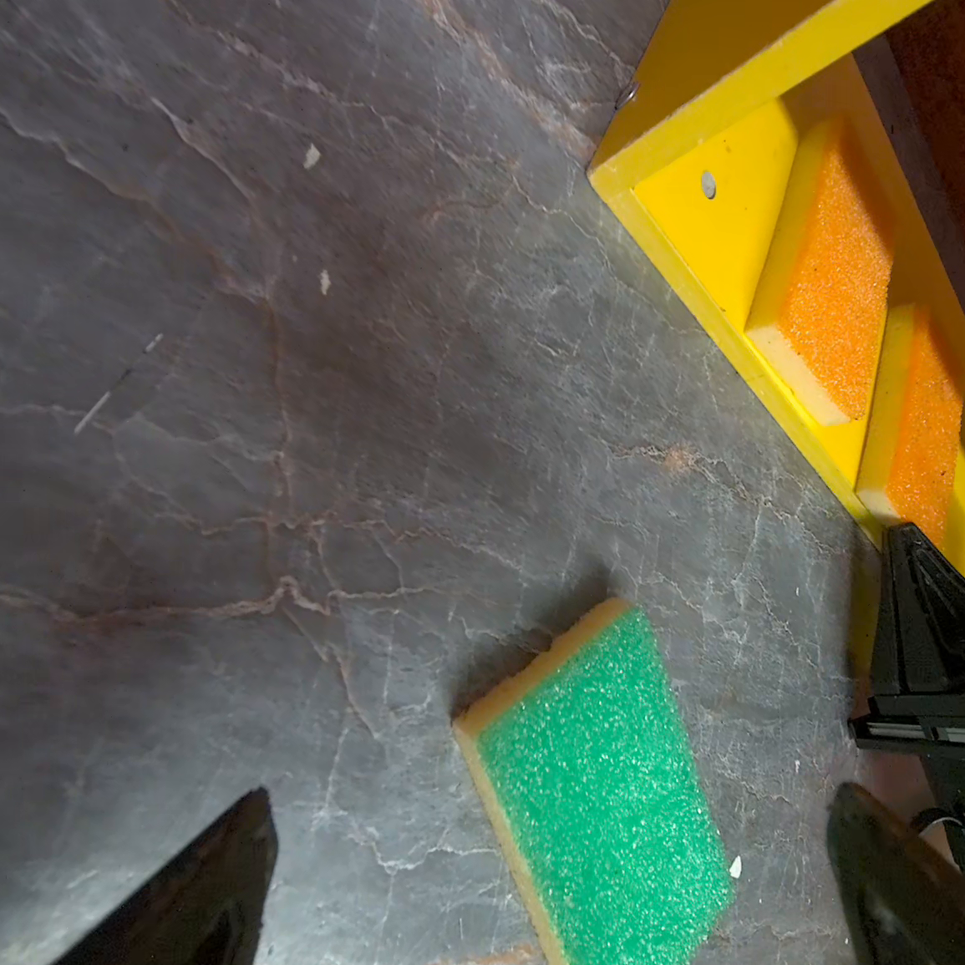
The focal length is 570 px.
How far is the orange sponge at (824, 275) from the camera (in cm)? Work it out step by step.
Physical span: about 12.0 cm
Edges: (801, 402), (851, 133)
Span in pixels = sqrt((851 - 801)^2 + (402 - 133)^2) = 274 px
Depth = focal length * physical span / span in pixels = 570 * 12.0 / 274 = 25.0 cm
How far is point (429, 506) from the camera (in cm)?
16.0
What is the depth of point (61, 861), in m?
0.110
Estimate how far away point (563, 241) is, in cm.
19.3
